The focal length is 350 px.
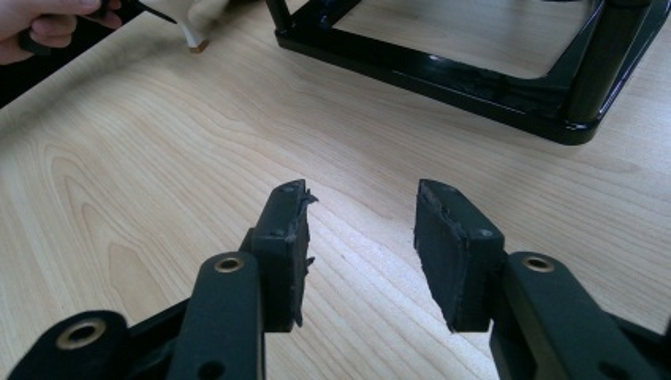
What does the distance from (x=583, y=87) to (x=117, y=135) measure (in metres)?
0.353

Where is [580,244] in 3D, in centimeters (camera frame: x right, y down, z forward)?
(11.7, 2.6, 16.3)

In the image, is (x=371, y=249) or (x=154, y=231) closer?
(x=371, y=249)

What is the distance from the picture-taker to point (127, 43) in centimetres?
42.0

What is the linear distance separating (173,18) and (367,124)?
0.254 m

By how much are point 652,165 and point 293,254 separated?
20.1 cm

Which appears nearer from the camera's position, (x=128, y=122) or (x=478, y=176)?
(x=478, y=176)

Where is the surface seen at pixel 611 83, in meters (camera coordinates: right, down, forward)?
(0.135, -0.052, 0.166)

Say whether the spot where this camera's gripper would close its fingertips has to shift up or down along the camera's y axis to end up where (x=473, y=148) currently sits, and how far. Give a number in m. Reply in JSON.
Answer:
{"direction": "up", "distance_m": 0.032}

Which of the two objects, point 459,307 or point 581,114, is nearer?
point 459,307

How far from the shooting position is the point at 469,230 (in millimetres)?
74

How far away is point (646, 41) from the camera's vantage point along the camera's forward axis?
8.16 inches

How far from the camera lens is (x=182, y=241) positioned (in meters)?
0.225

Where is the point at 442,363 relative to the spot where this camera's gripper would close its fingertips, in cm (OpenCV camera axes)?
(3.8, 7.0, 3.8)

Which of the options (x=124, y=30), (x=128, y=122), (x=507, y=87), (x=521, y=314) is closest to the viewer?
(x=521, y=314)

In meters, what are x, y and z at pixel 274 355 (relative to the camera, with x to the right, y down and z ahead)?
(-0.030, 0.082, 0.170)

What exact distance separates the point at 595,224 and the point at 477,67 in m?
0.122

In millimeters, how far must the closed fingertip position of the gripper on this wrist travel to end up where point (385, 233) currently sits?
84

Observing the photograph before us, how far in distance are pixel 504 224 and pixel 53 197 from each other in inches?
13.49

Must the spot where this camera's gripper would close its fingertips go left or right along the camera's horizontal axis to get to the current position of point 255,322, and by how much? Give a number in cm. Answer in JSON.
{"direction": "left", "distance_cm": 2.2}

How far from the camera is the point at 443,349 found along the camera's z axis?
153 millimetres

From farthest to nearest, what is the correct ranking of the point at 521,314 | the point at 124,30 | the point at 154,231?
1. the point at 124,30
2. the point at 154,231
3. the point at 521,314

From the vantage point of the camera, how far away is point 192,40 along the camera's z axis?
36.1 centimetres

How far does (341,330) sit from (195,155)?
7.02 inches

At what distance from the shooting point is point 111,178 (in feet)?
0.922

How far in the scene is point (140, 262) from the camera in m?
0.225

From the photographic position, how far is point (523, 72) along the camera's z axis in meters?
0.232
